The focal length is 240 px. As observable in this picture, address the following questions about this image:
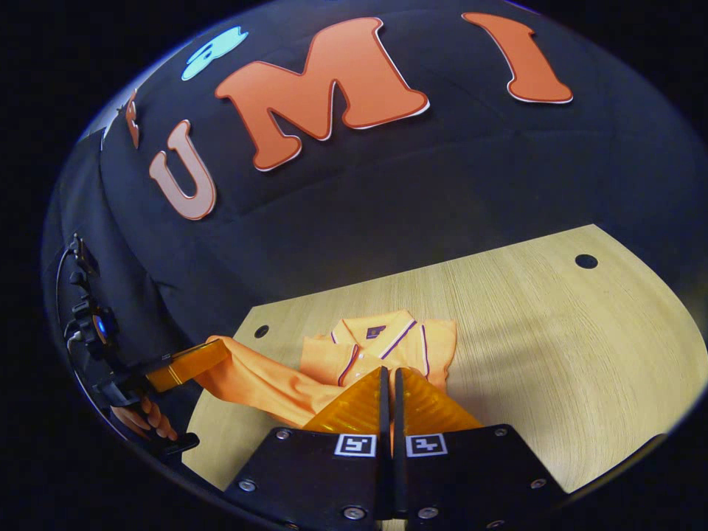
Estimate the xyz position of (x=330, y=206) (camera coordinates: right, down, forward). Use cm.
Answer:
(-5.0, -13.7, 47.7)

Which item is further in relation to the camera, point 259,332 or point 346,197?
point 259,332

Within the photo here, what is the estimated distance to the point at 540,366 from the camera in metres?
0.217

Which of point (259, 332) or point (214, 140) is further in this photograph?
point (259, 332)

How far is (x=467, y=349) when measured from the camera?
1.004ft

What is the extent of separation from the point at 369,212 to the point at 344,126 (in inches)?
8.00

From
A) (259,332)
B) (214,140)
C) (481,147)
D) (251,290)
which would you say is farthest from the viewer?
(251,290)

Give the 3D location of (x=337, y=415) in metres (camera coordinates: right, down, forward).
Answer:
(-0.010, 0.075, 0.086)

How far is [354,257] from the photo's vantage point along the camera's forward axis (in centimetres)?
56.8

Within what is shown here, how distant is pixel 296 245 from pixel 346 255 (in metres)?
0.128

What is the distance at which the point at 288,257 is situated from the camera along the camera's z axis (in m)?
0.595

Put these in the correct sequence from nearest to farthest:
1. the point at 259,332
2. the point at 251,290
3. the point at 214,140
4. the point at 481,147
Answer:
1. the point at 481,147
2. the point at 214,140
3. the point at 259,332
4. the point at 251,290

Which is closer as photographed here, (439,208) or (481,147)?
(481,147)

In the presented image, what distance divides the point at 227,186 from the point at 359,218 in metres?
0.323

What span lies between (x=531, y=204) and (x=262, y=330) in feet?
2.452

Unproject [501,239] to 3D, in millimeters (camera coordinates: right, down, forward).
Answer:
(333, -71, 464)

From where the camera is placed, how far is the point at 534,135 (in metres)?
0.280

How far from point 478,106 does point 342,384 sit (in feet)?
1.898

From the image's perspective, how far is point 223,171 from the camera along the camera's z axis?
17.29 inches

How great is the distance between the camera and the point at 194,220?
0.545 metres

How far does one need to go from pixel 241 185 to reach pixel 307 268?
293mm

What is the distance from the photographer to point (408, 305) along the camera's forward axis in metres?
0.462

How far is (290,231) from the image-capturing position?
1.758 ft
